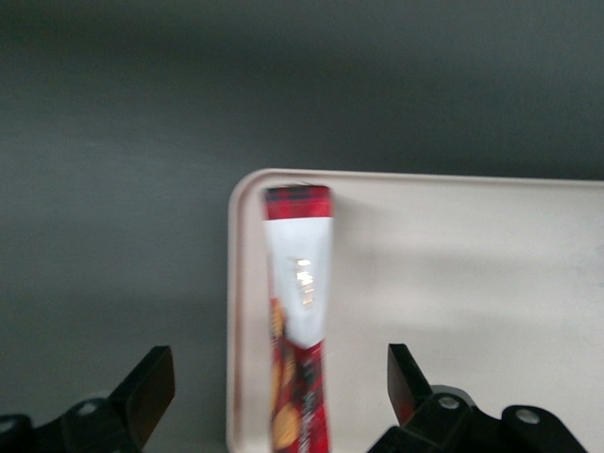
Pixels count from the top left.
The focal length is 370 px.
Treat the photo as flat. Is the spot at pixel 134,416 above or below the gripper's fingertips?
Below
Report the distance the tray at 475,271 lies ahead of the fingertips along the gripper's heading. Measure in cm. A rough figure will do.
Approximately 15 cm
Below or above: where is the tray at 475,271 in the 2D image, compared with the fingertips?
Above
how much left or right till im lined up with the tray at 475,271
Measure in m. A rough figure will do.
0.16 m to the right
